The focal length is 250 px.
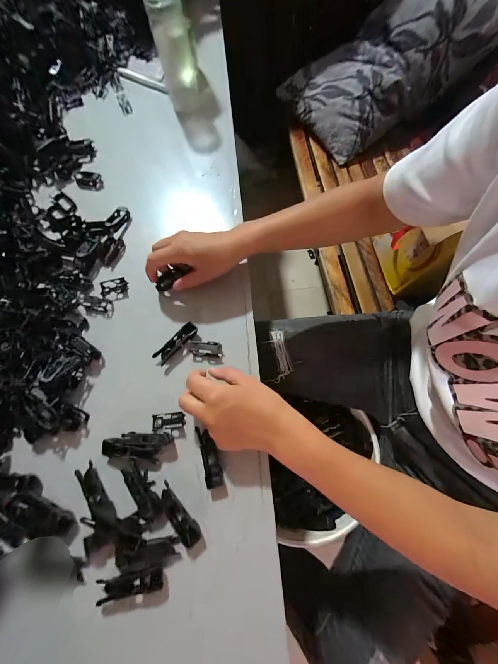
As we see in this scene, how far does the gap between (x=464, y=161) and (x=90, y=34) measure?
846 mm

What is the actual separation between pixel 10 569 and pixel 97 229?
1.428ft

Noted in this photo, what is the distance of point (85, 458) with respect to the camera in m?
0.30

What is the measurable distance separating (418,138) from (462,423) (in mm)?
911

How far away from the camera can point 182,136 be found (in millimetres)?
483

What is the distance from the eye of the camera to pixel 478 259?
21.6 cm

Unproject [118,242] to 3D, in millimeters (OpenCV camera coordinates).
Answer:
(-208, -143, 402)

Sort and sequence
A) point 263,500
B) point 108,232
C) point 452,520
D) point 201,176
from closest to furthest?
point 452,520
point 263,500
point 108,232
point 201,176

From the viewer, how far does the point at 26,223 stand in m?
0.40

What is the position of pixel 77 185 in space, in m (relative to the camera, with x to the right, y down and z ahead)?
(-0.309, -0.264, 0.454)

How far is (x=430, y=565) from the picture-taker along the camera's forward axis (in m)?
0.22

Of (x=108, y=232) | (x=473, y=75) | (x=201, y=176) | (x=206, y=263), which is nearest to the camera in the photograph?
(x=206, y=263)

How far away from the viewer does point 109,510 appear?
27.3cm

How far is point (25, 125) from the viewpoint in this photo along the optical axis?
0.48 metres

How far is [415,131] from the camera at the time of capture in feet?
2.45

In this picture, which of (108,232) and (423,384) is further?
(108,232)

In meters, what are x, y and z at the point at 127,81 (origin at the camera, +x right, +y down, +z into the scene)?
(-0.267, -0.550, 0.552)

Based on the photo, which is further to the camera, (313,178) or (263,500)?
(313,178)

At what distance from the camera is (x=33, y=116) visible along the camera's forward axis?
0.50m

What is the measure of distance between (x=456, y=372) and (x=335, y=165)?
2.510 feet

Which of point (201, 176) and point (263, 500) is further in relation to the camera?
point (201, 176)

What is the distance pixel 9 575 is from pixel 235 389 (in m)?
0.30

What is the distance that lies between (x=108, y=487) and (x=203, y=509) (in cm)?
11.2
